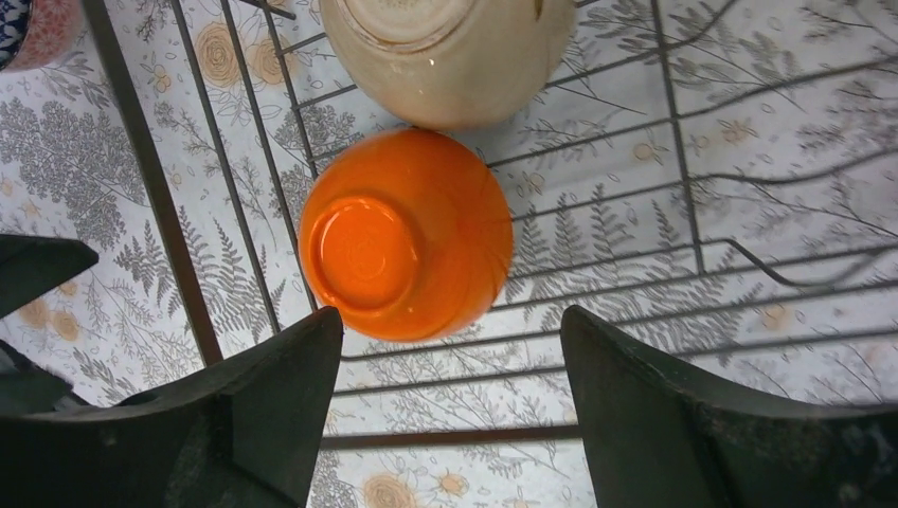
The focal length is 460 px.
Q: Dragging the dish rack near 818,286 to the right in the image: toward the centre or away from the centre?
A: Away from the centre.
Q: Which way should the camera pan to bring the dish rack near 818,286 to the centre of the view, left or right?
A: Right.
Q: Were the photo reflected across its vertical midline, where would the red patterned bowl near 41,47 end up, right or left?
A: Right.
